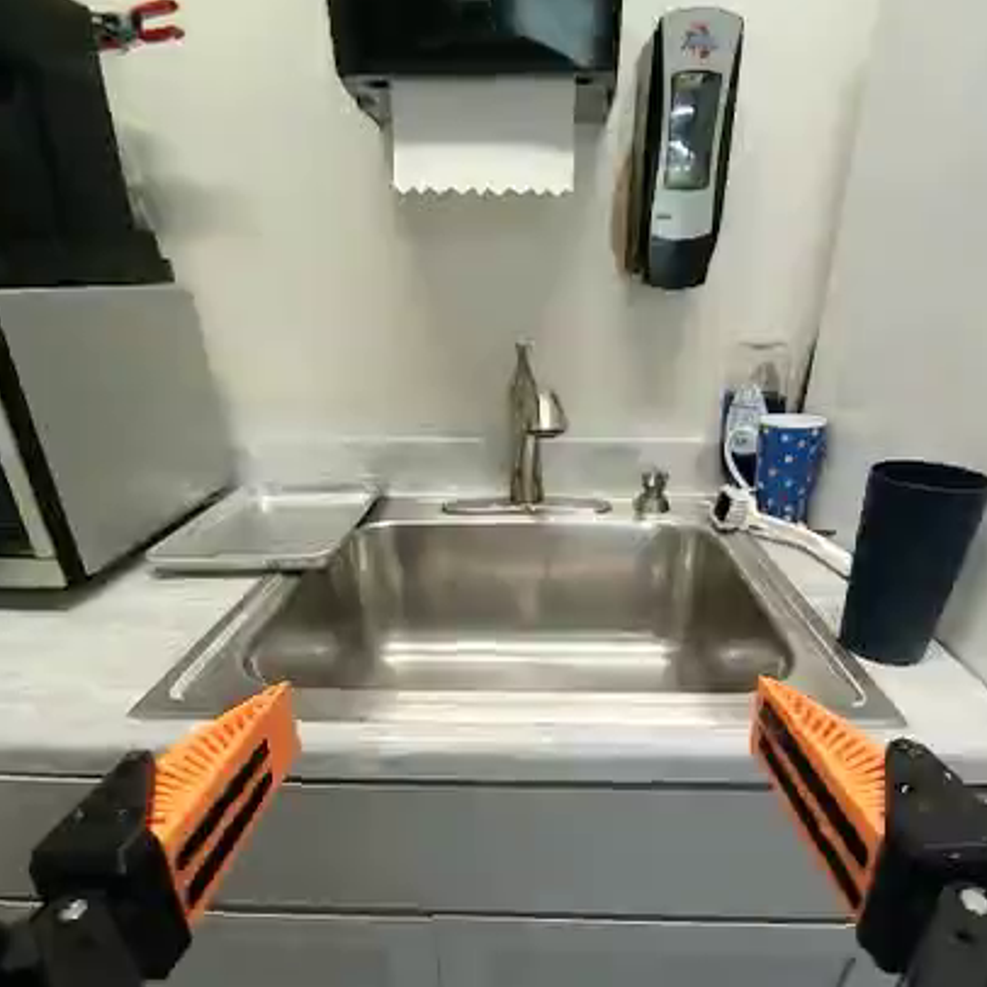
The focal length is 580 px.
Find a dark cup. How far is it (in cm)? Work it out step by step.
Location: (912, 560)
Edge pixels: (871, 660), (937, 462)
Apparent span = sqrt((937 - 871)^2 + (660 - 462)^2) = 209 px
True span: about 18.5 cm
Distance = focal length * true span / apparent span = 580 * 18.5 / 209 = 51.3 cm
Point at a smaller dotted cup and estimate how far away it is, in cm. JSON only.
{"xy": [788, 467], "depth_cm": 78.8}
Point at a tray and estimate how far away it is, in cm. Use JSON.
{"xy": [258, 528], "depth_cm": 82.6}
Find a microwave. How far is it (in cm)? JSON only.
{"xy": [120, 419], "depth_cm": 68.2}
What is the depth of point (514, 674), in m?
0.848
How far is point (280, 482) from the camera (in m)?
0.978
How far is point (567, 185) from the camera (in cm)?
65.4
